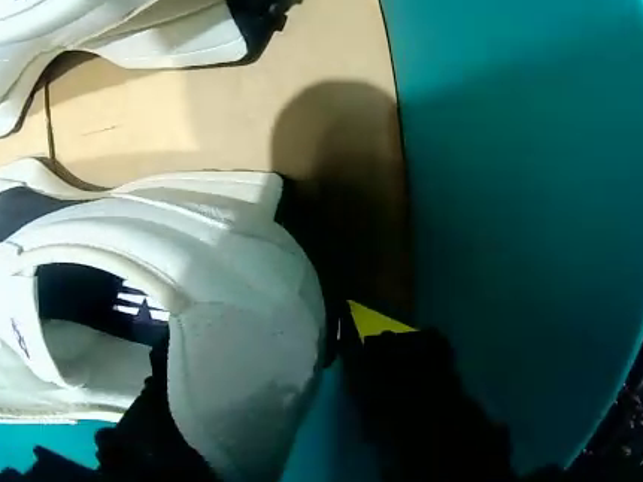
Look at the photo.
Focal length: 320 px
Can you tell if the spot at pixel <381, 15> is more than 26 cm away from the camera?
No
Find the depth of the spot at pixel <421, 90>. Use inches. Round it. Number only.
5
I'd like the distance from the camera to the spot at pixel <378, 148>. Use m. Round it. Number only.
0.15
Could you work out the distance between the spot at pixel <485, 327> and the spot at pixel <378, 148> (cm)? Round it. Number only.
10
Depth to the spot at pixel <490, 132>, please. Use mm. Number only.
75
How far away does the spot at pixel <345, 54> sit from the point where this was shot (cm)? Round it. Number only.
14
